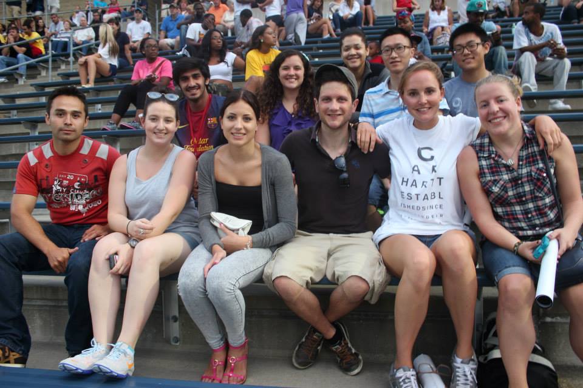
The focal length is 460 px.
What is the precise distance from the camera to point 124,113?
191 inches

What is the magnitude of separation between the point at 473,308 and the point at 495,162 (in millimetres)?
610

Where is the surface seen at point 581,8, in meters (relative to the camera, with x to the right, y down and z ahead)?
(4.43, -2.83, 7.02)

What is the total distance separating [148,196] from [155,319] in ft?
2.03

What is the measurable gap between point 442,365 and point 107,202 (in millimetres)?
1818

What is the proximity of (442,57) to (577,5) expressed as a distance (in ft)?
10.3

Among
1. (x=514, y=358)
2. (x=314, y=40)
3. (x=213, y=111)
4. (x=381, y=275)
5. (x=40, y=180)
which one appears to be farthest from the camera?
(x=314, y=40)

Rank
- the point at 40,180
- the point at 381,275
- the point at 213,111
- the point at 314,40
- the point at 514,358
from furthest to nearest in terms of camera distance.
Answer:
the point at 314,40 → the point at 213,111 → the point at 40,180 → the point at 381,275 → the point at 514,358

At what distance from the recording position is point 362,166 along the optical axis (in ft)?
7.21

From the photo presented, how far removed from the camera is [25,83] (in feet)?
24.6

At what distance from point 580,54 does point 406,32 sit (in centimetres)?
388

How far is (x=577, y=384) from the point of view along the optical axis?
1861 mm

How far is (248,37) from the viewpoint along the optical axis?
714cm

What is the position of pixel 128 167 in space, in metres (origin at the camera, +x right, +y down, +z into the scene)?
(-0.82, -0.13, 2.31)

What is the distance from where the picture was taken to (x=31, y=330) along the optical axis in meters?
2.43

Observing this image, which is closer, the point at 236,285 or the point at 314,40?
the point at 236,285

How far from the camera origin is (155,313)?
90.4 inches

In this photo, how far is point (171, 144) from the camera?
2.41 m

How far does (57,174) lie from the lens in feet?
7.73

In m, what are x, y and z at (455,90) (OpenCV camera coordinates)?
(1.02, -0.64, 2.85)

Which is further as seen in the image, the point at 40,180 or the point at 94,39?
the point at 94,39

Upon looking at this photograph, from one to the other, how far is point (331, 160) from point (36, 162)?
4.97ft
